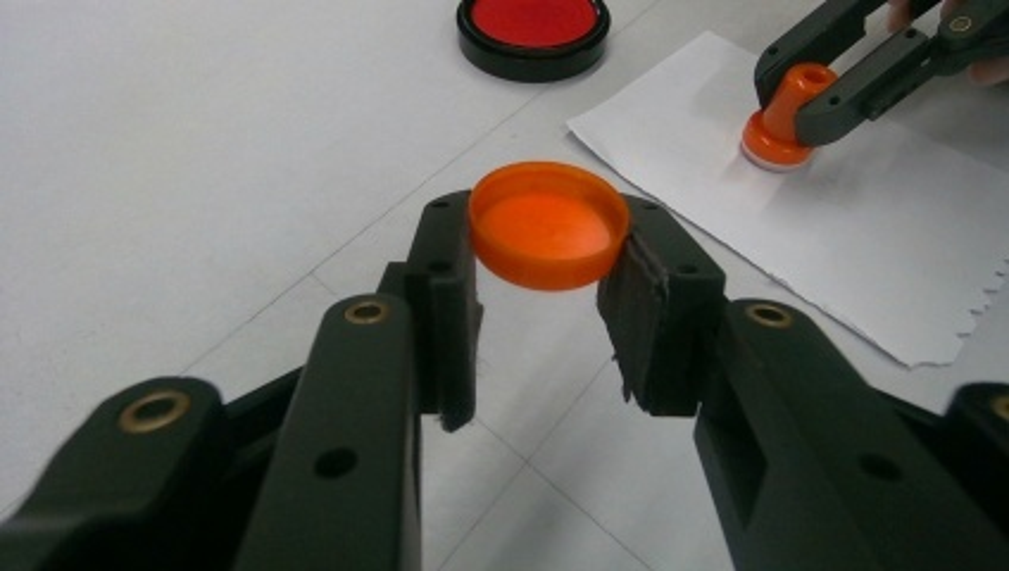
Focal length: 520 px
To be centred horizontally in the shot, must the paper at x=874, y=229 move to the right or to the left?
left
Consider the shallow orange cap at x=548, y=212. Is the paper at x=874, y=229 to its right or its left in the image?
right
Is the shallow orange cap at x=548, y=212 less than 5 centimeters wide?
Yes
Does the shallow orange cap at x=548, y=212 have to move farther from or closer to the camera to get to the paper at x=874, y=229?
farther
